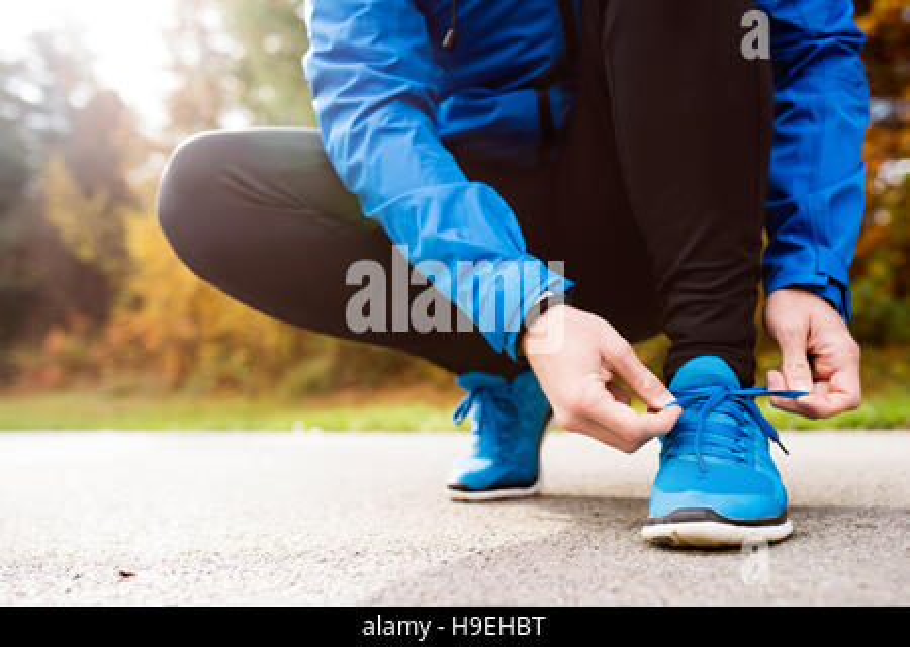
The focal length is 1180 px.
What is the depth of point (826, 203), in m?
0.988
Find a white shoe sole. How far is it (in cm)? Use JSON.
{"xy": [714, 534], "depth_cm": 83.3}
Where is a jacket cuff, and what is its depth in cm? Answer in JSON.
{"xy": [530, 306], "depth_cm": 85.1}
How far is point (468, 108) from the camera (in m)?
1.102
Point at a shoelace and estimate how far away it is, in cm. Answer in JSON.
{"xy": [729, 407], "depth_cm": 89.6}
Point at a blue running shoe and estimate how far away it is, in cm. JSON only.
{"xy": [718, 466], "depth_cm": 86.8}
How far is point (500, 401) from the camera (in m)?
1.214
